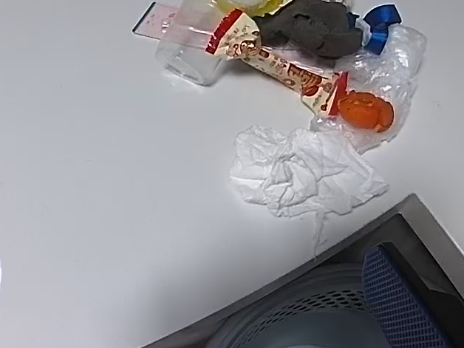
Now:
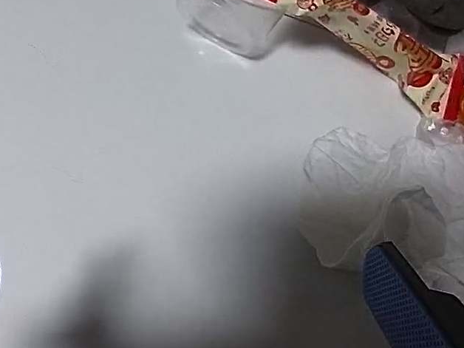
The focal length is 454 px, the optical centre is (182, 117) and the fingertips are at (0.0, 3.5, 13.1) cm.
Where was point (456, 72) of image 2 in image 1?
[337, 84]
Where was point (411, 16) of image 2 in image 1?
[307, 50]
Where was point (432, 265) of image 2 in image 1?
[311, 200]
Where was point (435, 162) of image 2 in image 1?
[315, 141]
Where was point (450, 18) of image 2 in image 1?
[330, 51]
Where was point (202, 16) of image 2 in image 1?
[171, 61]
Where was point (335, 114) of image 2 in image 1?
[256, 117]
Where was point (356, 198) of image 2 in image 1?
[263, 166]
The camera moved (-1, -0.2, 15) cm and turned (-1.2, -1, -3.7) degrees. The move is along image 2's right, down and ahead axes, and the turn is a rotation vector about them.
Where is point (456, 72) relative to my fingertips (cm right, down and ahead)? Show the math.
Match in image 1: (337, 84)
Lens distortion: too large to triangulate
Depth by eye ≈ 20.7 cm
Right of the camera ≈ 14.4 cm
Down from the camera ≈ -2.3 cm
From the fingertips = (right, down, depth) - fingertips = (14.4, -2.3, 20.7) - (0.0, 3.5, 13.1) = (14.4, -5.8, 7.6) cm
Between the fingers? no
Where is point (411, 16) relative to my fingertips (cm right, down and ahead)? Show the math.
Match in image 1: (307, 50)
Lens distortion: too large to triangulate
Depth by eye ≈ 23.1 cm
Right of the camera ≈ 13.1 cm
Down from the camera ≈ -5.7 cm
From the fingertips = (right, down, depth) - fingertips = (13.1, -5.7, 23.1) - (0.0, 3.5, 13.1) = (13.1, -9.2, 10.0) cm
Between the fingers? no
